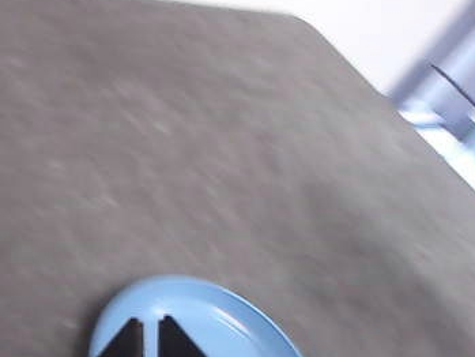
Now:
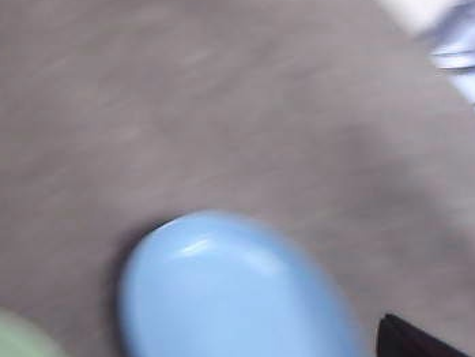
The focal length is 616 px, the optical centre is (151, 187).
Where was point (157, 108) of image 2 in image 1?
[127, 176]
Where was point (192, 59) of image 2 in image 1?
[161, 127]
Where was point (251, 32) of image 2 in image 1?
[218, 98]
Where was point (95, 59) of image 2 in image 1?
[67, 132]
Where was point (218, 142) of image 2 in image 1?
[187, 206]
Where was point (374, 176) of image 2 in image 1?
[341, 231]
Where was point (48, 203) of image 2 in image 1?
[20, 273]
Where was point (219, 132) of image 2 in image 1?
[188, 196]
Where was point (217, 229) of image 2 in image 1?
[184, 291]
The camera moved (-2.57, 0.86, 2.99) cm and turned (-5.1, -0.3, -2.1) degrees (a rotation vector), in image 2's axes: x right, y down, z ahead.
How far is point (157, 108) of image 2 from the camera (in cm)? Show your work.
Same point in image 1: (127, 176)
Lens distortion: small
Without the rotation = (127, 176) rotated by (5.1, 0.3, 2.1) degrees = (132, 120)
Shift in x = 132 - 157 = -25 px
Pixels from centre = 132 - 151 = -19 px
Depth = (focal length * move right - pixels from centre * move ahead) / shift = (616 * (-2.57) - (-19) * 2.99) / (-25) = (-1583.12 - (-56.81)) / (-25) = -1526.31 / (-25) = 61.1 cm
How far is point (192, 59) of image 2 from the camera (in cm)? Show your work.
Same point in image 1: (161, 127)
Lens distortion: small
Without the rotation = (161, 127) rotated by (5.1, 0.3, 2.1) degrees = (168, 71)
Shift in x = 168 - 192 = -24 px
Pixels from centre = 168 - 151 = 17 px
Depth = (focal length * move right - pixels from centre * move ahead) / shift = (616 * (-2.57) - 17 * 2.99) / (-24) = (-1583.12 - 50.83) / (-24) = -1633.95 / (-24) = 68.1 cm
